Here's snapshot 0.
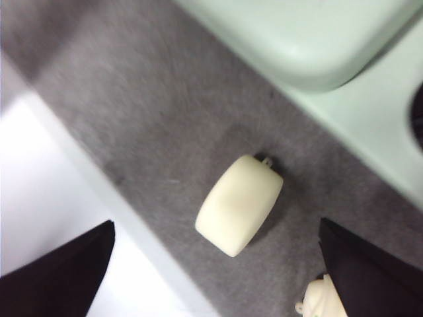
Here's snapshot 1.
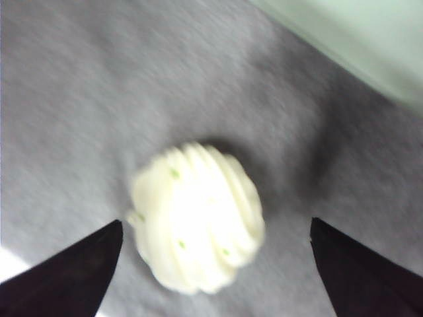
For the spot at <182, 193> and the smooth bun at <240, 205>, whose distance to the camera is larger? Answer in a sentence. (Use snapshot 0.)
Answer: Out of the spot at <182, 193> and the smooth bun at <240, 205>, the one further from the camera is the spot at <182, 193>.
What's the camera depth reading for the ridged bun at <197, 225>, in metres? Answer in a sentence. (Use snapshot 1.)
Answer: From where the picture was taken, the ridged bun at <197, 225> is about 0.111 metres away.
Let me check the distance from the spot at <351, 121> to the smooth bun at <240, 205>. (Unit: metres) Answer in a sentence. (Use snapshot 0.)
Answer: From the spot at <351, 121> to the smooth bun at <240, 205> it is 0.076 metres.
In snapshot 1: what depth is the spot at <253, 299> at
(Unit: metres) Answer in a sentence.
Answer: The spot at <253, 299> has a depth from the camera of 0.139 metres.
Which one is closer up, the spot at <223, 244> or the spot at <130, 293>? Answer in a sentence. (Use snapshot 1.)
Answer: Comparing the spot at <223, 244> and the spot at <130, 293>, the smaller distance from the camera belongs to the spot at <223, 244>.
